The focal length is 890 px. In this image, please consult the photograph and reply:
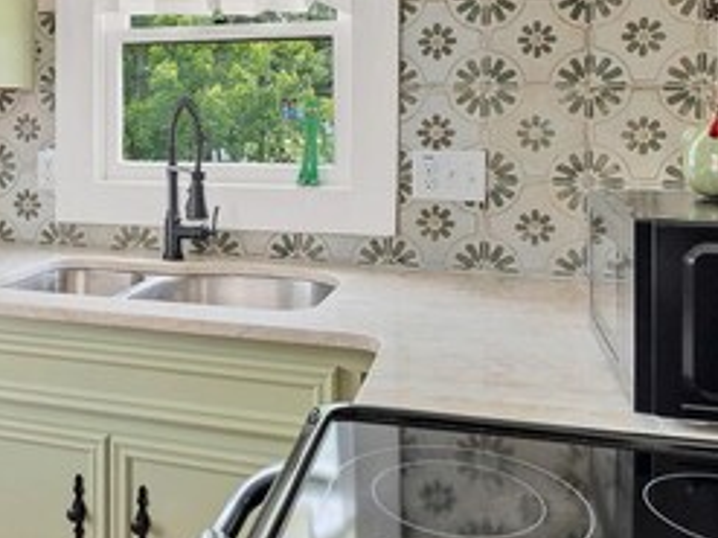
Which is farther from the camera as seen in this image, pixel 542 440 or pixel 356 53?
pixel 356 53

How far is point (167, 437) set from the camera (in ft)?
5.81

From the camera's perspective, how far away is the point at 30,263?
2.21 metres

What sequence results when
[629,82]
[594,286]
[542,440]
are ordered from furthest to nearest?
[629,82] > [594,286] > [542,440]

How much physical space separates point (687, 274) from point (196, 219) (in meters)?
1.35

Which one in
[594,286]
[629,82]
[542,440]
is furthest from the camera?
[629,82]

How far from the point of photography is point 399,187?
230 centimetres

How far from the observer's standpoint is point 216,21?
2.37 metres

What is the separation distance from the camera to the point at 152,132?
7.93 ft

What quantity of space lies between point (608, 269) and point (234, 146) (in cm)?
120

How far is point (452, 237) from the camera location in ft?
7.55

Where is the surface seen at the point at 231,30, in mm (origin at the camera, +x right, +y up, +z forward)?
(-345, 645, 2347)

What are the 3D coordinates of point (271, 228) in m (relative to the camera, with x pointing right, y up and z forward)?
(-0.23, 0.11, 2.35)

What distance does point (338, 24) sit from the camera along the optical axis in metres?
2.31

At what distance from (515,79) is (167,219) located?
3.05ft

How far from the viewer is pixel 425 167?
2.27 metres

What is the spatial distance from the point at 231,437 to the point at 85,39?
122 cm

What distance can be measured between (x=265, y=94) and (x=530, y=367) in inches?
47.5

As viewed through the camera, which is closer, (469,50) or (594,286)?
(594,286)

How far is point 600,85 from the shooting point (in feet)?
7.22

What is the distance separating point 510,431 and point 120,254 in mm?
1475

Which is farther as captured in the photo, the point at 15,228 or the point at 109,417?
the point at 15,228

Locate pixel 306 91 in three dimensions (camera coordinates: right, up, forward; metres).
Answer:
(-0.14, 0.47, 2.36)
